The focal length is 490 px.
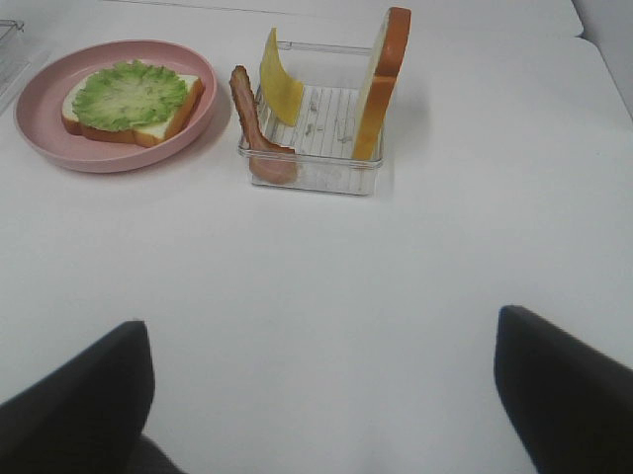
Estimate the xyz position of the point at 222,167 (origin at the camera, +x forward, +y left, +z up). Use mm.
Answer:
(501, 96, 53)

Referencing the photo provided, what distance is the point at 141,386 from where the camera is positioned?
0.112 m

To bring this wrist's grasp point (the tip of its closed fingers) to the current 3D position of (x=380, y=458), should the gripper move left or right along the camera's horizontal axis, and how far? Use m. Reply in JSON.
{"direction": "right", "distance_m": 0.042}

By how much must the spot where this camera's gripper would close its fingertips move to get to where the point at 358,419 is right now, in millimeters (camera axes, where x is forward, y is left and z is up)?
(224, -29, -107)

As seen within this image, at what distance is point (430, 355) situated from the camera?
0.375 m

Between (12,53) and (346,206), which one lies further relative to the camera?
(12,53)

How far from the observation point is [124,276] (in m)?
0.417

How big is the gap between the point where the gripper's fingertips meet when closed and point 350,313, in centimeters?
28.1

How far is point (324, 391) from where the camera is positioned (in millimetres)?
357

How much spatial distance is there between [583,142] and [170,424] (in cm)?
48.2

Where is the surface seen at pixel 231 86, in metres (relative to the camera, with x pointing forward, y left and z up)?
(0.449, 0.077, 0.120)

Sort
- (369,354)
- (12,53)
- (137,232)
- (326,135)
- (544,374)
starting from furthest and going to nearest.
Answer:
(12,53) > (326,135) > (137,232) > (369,354) > (544,374)

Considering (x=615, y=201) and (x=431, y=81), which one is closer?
(x=615, y=201)

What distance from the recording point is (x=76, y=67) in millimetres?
578

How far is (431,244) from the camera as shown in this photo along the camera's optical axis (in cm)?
44.2

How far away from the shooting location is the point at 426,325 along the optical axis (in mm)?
391

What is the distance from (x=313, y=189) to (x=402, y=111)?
0.527 feet

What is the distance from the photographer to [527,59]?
62.9cm

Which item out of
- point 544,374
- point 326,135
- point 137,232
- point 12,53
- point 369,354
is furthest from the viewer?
point 12,53

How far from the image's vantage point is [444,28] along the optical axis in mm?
676

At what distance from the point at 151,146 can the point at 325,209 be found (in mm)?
191

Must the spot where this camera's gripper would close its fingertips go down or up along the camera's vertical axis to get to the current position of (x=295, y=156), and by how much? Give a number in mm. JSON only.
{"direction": "up", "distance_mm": 89}

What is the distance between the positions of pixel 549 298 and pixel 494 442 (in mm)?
132

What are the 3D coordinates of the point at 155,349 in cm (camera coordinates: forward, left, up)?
(37.6, 12.2, -9.8)

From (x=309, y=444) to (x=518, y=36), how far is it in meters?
0.583

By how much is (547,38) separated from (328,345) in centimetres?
53.1

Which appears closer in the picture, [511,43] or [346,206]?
[346,206]
